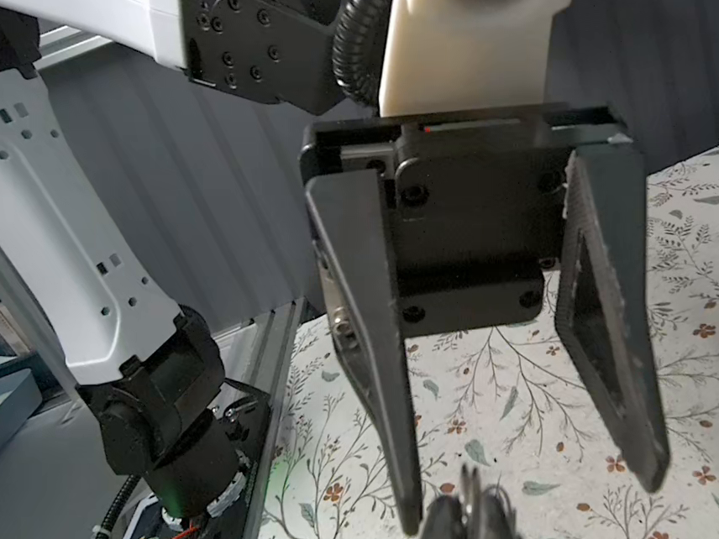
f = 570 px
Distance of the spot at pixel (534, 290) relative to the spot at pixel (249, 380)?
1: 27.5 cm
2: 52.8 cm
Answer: 2
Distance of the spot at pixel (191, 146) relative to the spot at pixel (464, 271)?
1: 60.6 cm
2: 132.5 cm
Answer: 1
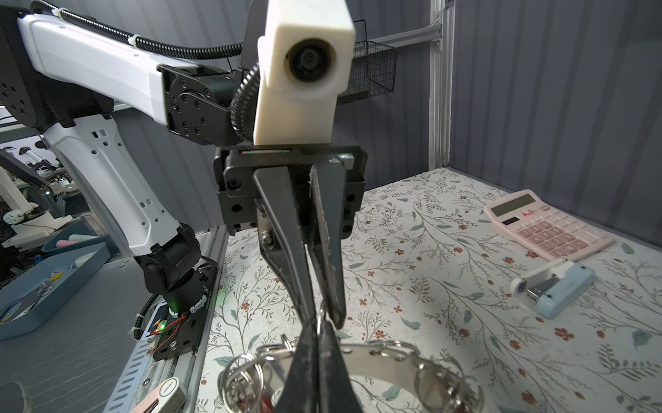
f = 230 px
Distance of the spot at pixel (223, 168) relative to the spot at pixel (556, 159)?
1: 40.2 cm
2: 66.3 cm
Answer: 2
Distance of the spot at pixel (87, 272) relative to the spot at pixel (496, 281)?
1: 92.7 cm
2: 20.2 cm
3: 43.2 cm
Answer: 1
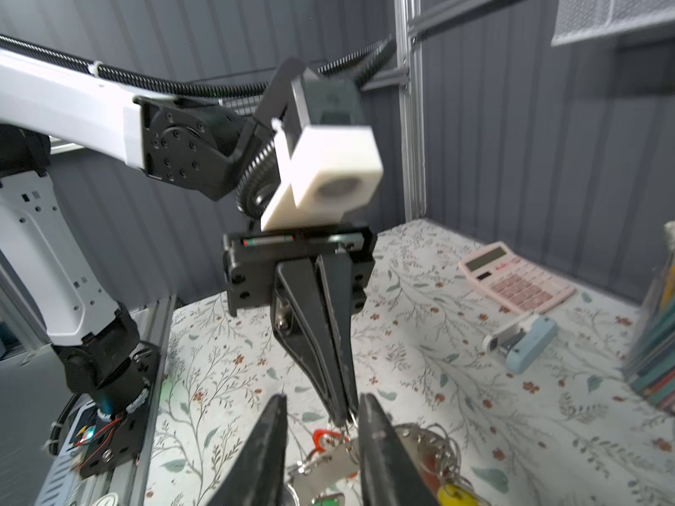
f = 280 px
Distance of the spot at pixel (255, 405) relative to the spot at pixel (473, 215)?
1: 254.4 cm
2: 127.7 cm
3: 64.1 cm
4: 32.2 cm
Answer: 3
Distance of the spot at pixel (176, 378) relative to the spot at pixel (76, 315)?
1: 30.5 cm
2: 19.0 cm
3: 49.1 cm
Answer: 2
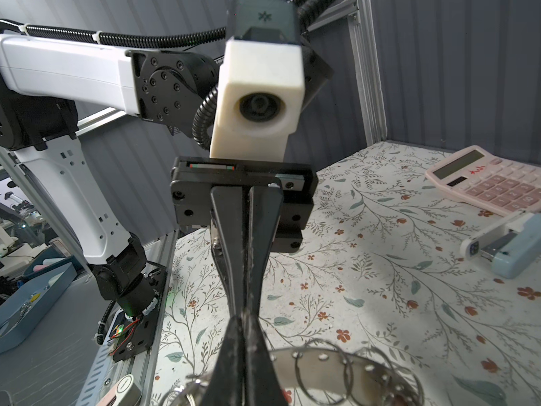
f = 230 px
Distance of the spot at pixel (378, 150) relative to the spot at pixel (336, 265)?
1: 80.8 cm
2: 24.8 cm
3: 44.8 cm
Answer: 3
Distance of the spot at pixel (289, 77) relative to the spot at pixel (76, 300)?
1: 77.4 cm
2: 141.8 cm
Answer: 1
